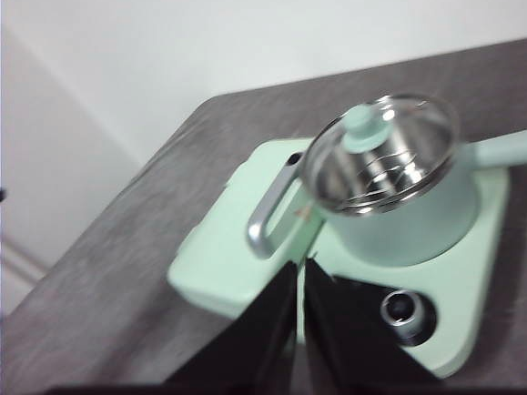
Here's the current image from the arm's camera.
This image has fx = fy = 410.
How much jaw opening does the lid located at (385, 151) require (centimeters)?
9.7 centimeters.

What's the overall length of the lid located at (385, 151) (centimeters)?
15.2 centimeters.

